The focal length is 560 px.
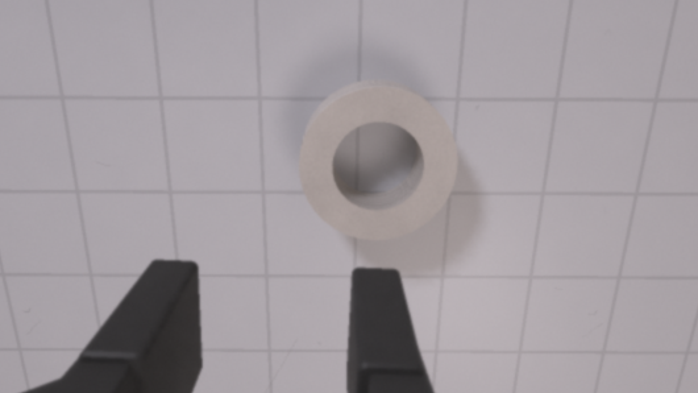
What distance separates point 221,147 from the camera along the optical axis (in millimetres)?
210

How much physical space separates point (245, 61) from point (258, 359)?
0.416 ft

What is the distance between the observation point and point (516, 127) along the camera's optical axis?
0.693 ft

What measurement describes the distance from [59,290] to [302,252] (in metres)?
0.103

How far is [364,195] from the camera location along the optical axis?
213 millimetres

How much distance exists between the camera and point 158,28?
0.195m

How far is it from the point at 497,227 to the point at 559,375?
0.079 meters

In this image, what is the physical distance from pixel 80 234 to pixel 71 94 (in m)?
0.056

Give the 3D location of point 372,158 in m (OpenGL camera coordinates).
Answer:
(0.009, 0.014, -0.213)

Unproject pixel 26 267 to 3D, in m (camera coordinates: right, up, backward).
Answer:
(-0.132, -0.029, -0.223)

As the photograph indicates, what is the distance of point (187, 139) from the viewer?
0.683ft

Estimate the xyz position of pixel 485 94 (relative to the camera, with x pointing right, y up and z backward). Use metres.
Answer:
(0.050, 0.037, -0.207)

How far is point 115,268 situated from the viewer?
0.225 m

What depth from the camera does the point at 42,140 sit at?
0.677ft

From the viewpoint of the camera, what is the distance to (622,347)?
0.803 ft

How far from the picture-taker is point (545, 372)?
0.813 ft
